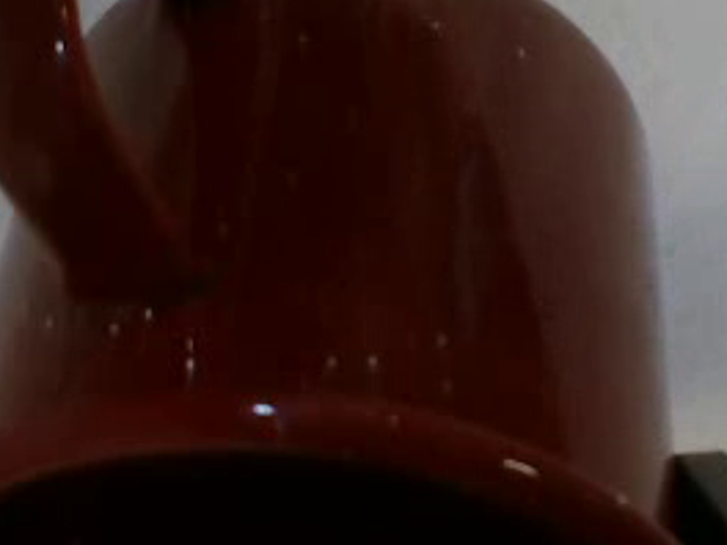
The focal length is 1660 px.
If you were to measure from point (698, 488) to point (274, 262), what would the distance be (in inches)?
2.01

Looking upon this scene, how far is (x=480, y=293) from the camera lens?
0.151m

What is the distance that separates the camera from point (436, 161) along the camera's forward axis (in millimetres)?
161

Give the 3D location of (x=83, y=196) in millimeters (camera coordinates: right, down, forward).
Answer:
(-23, -6, 135)

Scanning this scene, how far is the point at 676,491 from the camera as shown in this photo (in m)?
0.171

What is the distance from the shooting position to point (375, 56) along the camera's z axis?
170 mm

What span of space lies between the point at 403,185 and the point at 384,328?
2.0cm

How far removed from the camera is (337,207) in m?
0.153

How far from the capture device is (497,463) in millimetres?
136

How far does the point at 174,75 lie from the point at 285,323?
0.042 m

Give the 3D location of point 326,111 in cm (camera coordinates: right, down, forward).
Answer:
(-0.4, -1.6, 16.3)

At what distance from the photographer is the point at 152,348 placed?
0.455 ft

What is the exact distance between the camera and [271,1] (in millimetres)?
178

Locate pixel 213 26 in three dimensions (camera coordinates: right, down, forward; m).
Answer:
(-0.016, -0.026, 0.177)

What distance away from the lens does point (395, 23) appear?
0.175 meters

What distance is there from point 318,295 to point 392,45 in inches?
1.53
